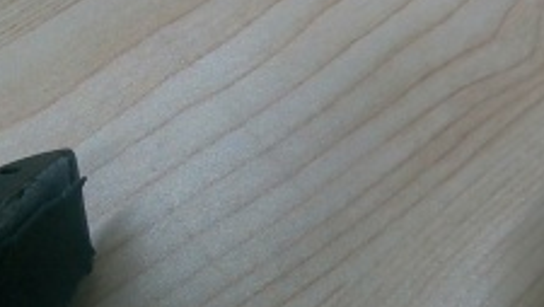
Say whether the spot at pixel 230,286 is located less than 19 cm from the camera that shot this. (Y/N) Y
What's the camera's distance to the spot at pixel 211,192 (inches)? 4.0 in
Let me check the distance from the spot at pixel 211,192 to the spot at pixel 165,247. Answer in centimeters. 1.4 cm
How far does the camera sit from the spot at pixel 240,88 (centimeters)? 11.2 cm
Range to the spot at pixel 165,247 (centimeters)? 9.8 cm
